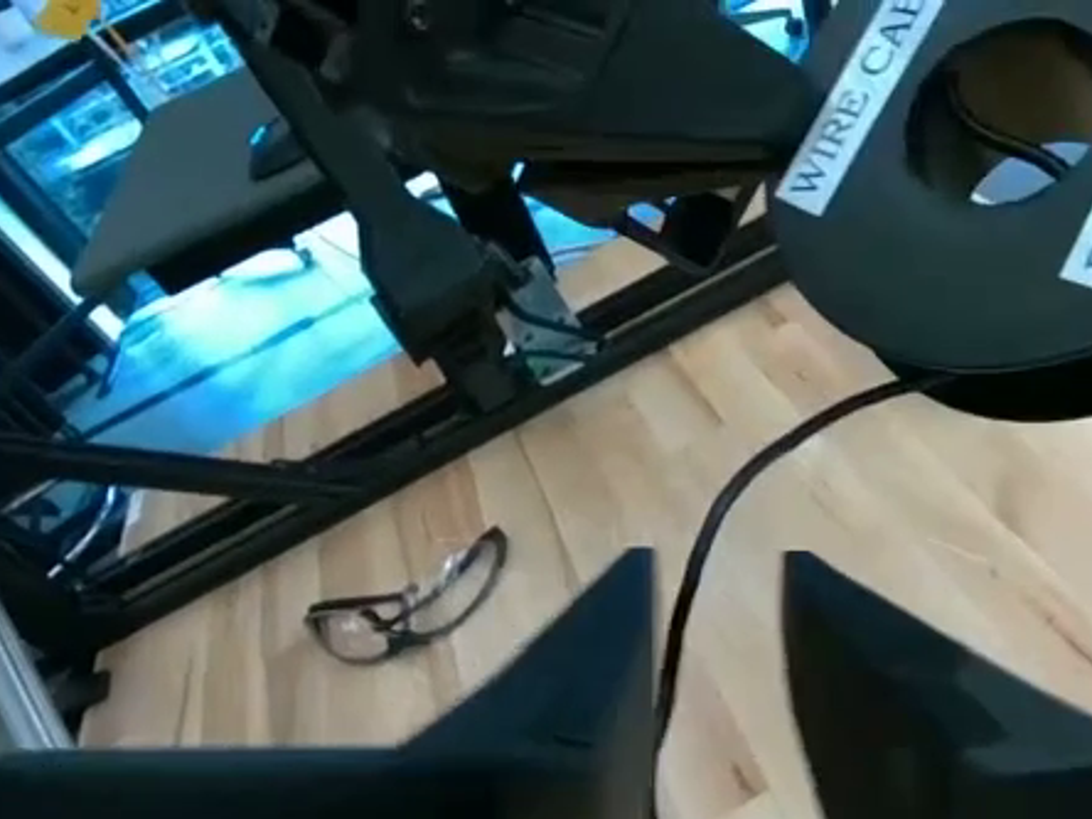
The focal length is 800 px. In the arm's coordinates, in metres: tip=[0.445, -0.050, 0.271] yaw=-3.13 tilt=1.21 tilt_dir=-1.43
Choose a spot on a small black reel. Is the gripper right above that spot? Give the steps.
Small black reel: pixel (1066, 293)
Where the gripper would land: below the image
Error right in the image: about 0.048 m
Error up in the image: about 0.009 m
Image right, in the arm's axes = (cos(yaw), sin(yaw)) = (cos(-3.13), sin(-3.13)) = (-1.000, -0.012)
Image up, in the arm's axes = (-sin(yaw), cos(yaw)) = (0.012, -1.000)
Move = error right * image right + error up * image up = 0.048 * (-1.000, -0.012) + 0.009 * (0.012, -1.000) = (-0.048, -0.010) m
New position = tip + move = (0.445, -0.050) + (-0.048, -0.010) = (0.397, -0.060) m
Distance to move = sqrt((-0.048)^2 + (-0.010)^2) = 0.049 m
Lined up (within 0.02 m)? 0.049 >= 0.02, so no
